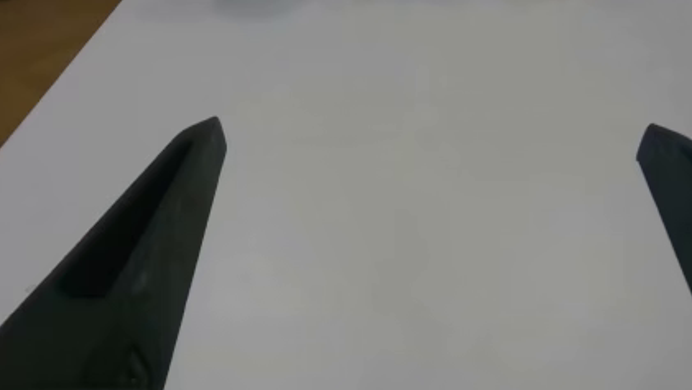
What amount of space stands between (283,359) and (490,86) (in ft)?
0.78

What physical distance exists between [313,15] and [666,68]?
0.29 meters

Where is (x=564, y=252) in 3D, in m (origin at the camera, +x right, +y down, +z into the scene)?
(0.114, 0.030, 0.272)

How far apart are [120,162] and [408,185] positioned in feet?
0.59

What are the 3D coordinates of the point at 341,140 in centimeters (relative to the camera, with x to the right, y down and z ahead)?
(-0.3, -3.5, 34.1)

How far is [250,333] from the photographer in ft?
0.84

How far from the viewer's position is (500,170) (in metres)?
0.32

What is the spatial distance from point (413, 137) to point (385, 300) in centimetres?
12.0

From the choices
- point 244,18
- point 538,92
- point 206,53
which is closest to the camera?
point 538,92

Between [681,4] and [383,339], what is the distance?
41.4cm

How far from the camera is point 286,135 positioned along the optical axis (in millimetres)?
348

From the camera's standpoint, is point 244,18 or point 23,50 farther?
point 23,50

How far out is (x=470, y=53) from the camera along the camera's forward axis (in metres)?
0.40

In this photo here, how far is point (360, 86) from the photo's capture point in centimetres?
37.9

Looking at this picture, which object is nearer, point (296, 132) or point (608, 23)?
point (296, 132)

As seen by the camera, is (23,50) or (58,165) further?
(23,50)

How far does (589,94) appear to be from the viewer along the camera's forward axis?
359mm

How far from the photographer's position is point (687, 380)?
0.22 m

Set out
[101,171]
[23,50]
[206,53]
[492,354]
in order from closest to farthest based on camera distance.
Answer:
[492,354]
[101,171]
[206,53]
[23,50]

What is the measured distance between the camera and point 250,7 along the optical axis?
1.536ft

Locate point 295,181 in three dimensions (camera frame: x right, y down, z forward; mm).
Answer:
(-30, -8, 319)

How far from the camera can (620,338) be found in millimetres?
239

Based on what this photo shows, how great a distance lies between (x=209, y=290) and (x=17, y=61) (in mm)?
1916
